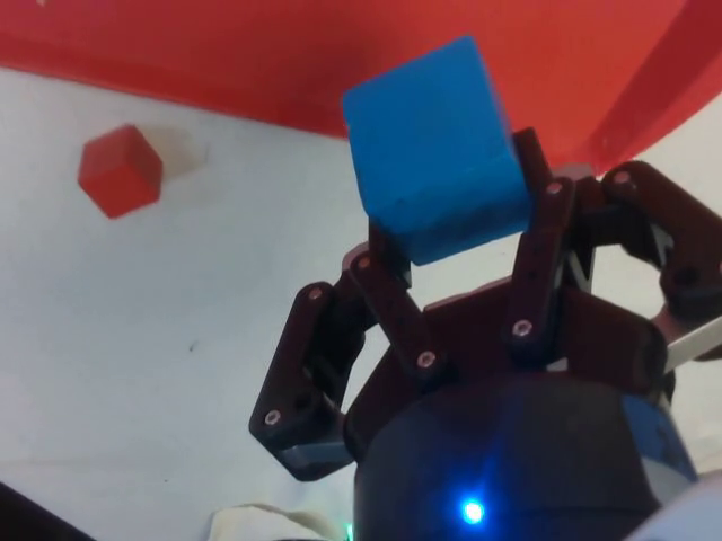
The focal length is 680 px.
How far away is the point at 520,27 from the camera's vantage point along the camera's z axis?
32.8 centimetres

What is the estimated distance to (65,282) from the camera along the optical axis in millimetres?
424

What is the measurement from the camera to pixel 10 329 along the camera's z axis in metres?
0.450

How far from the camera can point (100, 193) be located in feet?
1.100

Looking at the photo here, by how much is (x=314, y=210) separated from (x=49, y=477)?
38.2 centimetres

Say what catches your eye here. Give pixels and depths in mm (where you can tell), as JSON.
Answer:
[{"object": "tray", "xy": [283, 46], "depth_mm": 320}, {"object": "blue block", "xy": [437, 148]}]

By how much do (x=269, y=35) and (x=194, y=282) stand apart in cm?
18.0

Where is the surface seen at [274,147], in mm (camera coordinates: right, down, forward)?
(-47, -72, 366)

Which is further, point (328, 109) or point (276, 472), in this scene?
point (276, 472)

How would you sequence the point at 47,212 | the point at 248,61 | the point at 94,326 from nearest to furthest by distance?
the point at 248,61
the point at 47,212
the point at 94,326

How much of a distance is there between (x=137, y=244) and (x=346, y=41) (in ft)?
0.580

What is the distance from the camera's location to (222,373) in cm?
52.2

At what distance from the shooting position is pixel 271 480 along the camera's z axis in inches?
26.43

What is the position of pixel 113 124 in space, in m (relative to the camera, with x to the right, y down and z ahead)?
(-0.124, -0.078, 0.342)

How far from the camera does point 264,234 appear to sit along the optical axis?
0.415 m

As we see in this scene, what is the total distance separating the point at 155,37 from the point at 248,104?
5.1 centimetres

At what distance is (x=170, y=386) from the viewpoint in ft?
1.723

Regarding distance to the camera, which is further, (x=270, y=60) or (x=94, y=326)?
(x=94, y=326)
